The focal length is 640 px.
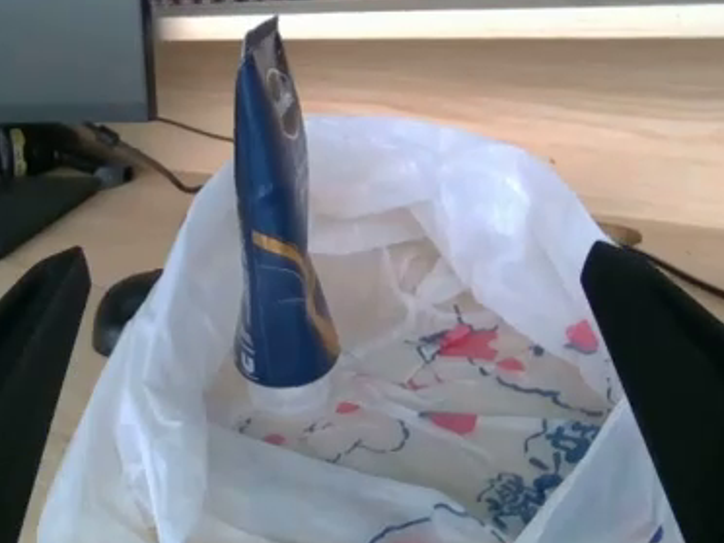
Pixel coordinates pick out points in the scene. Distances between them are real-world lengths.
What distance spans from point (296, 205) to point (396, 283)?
0.171 meters

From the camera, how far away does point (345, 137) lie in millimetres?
407

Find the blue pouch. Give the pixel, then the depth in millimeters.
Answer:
[279, 234], 281 millimeters

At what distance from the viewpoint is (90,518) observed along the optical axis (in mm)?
248

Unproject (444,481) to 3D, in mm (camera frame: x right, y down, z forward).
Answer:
(37, 100, 305)

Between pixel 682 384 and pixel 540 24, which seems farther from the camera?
pixel 540 24

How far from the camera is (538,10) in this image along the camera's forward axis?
1.444 ft

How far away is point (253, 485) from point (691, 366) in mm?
237

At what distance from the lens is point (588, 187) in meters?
0.570

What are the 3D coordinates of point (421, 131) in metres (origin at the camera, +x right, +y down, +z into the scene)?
(0.034, -0.085, 0.406)

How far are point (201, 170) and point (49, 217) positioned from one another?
161mm

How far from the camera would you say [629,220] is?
0.565 m

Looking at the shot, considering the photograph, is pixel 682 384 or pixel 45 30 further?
pixel 45 30

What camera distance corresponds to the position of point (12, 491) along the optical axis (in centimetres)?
8.1

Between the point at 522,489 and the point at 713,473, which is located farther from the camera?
the point at 522,489

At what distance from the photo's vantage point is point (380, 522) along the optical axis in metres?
0.278

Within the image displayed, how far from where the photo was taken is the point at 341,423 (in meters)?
0.342

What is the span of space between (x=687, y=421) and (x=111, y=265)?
1.627 ft

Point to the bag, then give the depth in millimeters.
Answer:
(530, 275), 398 millimeters
